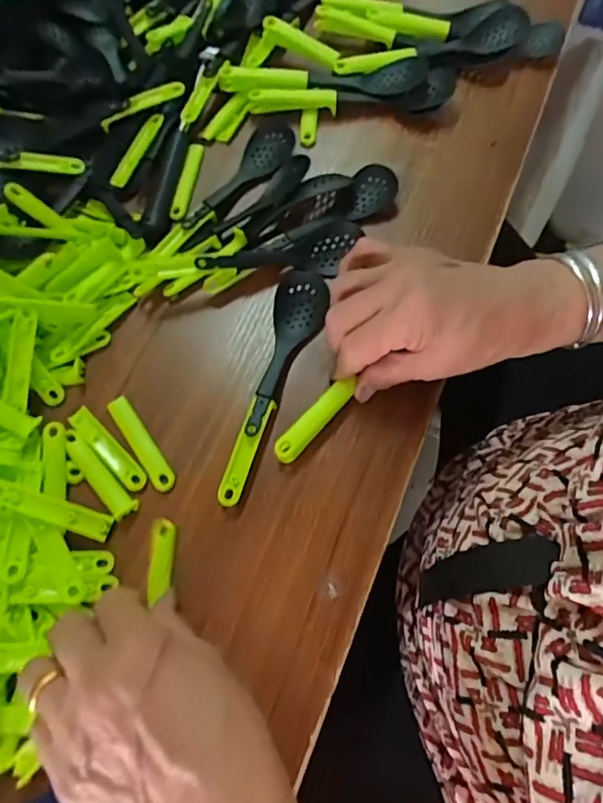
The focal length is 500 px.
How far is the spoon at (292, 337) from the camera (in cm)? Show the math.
Edge pixels: (305, 271), (237, 504)
Physical size across the line of sight ~ 17.1 cm
Size in the image = sqrt((305 - 237)**2 + (504 - 271)**2) = 243 px
Depth = focal length * physical size / size in the image = 500 * 17.1 / 243 = 35.2 cm
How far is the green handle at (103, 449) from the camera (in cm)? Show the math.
Edge pixels: (75, 412), (143, 488)
Physical size across the line of sight ~ 7.0 cm
Size in the image = sqrt((143 - 75)**2 + (488 - 412)**2) = 102 px
Depth = focal length * physical size / size in the image = 500 * 7.0 / 102 = 34.3 cm
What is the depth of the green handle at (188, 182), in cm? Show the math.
Edge pixels: (199, 143), (175, 221)
Physical size across the line of sight ~ 6.9 cm
Size in the image = sqrt((199 - 175)**2 + (221 - 143)**2) = 82 px
Depth = focal length * physical size / size in the image = 500 * 6.9 / 82 = 42.1 cm
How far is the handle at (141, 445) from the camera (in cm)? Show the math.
Edge pixels: (113, 400), (170, 490)
Physical size across the line of sight ~ 7.4 cm
Size in the image = sqrt((170 - 113)**2 + (490 - 400)**2) = 107 px
Depth = focal length * physical size / size in the image = 500 * 7.4 / 107 = 34.6 cm
